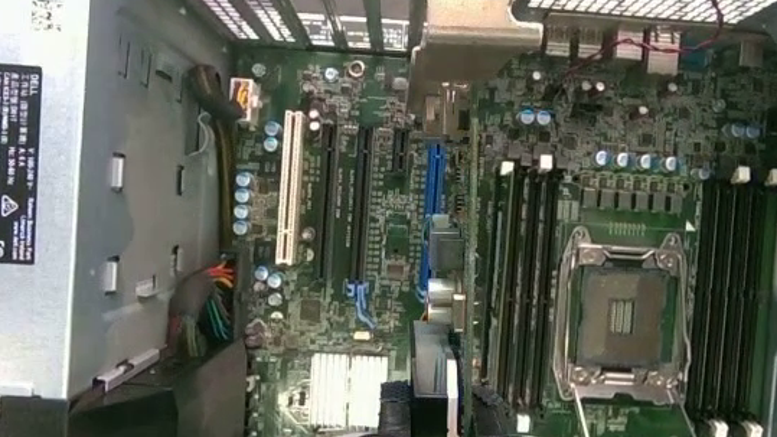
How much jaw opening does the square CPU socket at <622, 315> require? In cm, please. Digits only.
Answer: 5.0
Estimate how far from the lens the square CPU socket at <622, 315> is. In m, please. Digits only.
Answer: 0.334
